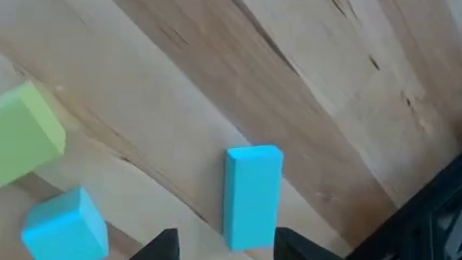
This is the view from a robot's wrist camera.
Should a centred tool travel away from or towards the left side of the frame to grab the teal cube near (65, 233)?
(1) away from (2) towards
2
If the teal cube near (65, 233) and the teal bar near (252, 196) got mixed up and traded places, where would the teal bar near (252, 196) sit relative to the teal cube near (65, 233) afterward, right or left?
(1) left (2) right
1
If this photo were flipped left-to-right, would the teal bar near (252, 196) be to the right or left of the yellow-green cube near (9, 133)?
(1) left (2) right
1
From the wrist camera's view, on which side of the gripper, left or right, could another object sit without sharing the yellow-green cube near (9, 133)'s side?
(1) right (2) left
1
